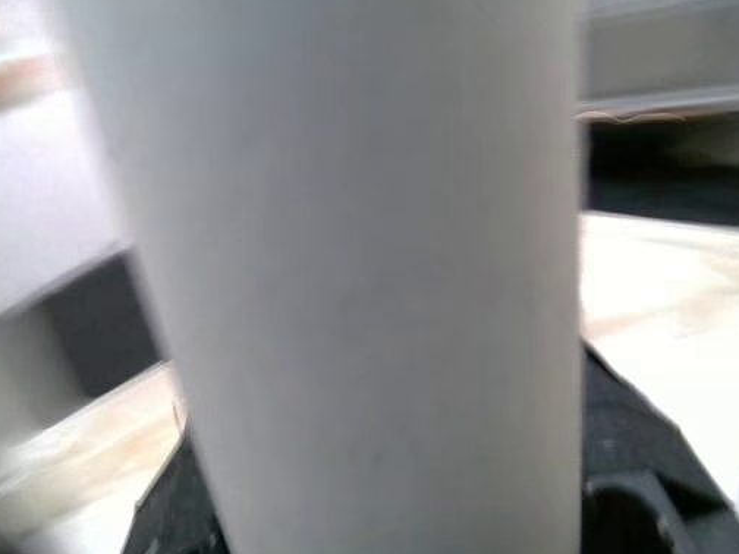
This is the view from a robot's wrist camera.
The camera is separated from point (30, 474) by 313mm.
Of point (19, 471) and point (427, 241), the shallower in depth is point (427, 241).
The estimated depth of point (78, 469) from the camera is 318mm.
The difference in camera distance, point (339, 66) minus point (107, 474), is -267mm.
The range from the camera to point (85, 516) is 293mm.
